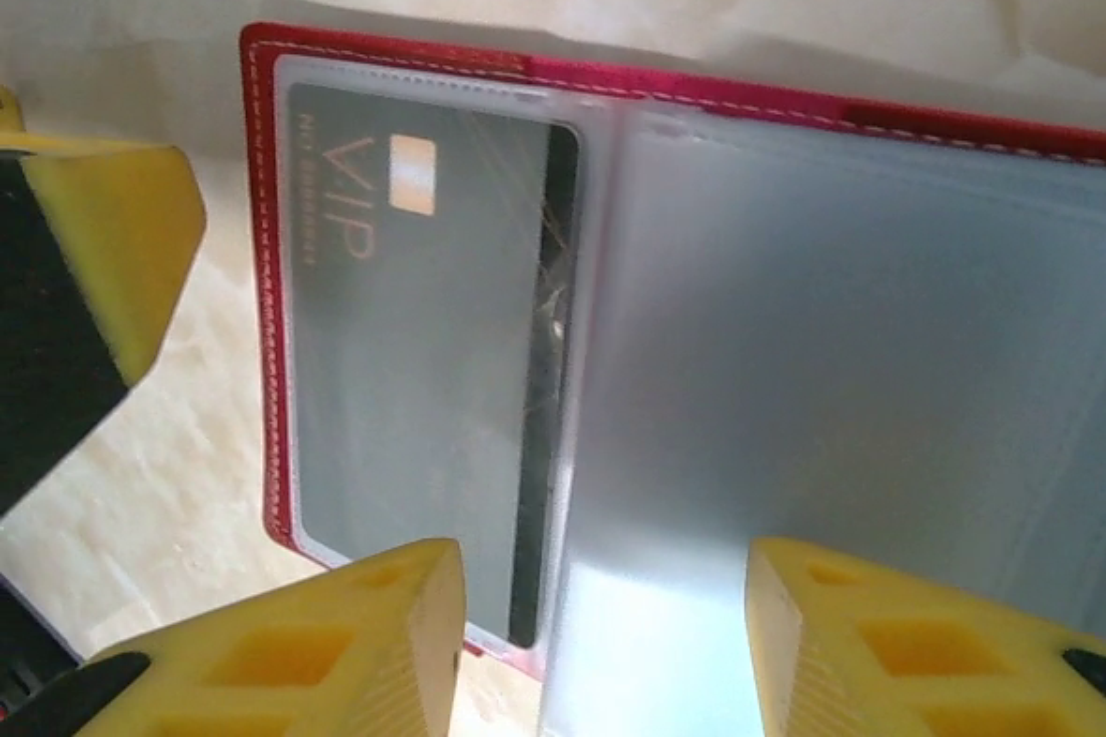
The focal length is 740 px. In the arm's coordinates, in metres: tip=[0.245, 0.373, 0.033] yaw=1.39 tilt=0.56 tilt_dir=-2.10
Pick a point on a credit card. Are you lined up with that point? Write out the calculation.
Credit card: at (422, 381)
Going straight down, the gripper lands at: (658, 515)
Gap right in the picture ≈ -0.042 m
Gap up in the picture ≈ 0.014 m
Picture right, in the arm's axes = (cos(yaw), sin(yaw)) = (cos(1.39), sin(1.39)) = (0.180, 0.984)
Picture up, in the arm's axes = (-sin(yaw), cos(yaw)) = (-0.984, 0.180)
Move = gap right · picture right + gap up · picture up = -0.042 · (0.180, 0.984) + 0.014 · (-0.984, 0.180) = (-0.021, -0.039) m
Target = tip + move = (0.245, 0.373) + (-0.021, -0.039) = (0.224, 0.334) m
Length of the move = √((-0.021)² + (-0.039)²) = 0.044 m
Lined up (within 0.02 m)? 0.044 ≥ 0.02, so no
